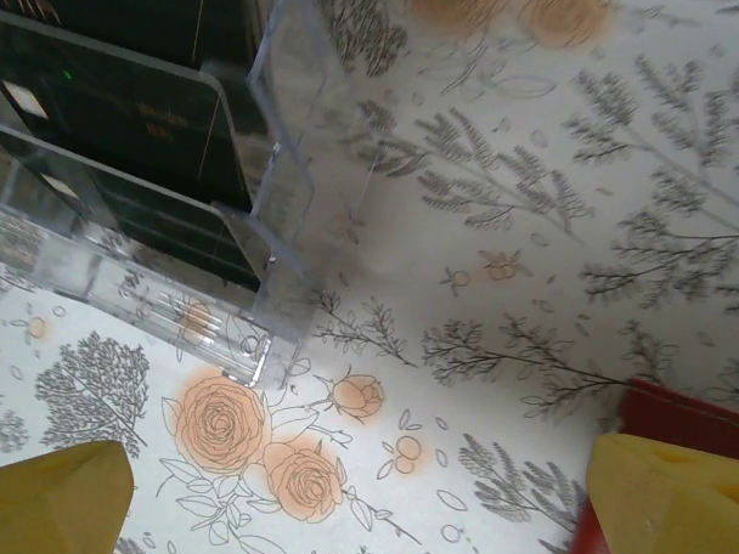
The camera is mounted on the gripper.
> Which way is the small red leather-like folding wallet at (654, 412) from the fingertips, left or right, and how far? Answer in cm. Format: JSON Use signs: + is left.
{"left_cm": -9.1}
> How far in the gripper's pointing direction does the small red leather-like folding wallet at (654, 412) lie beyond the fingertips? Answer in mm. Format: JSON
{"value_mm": 43}
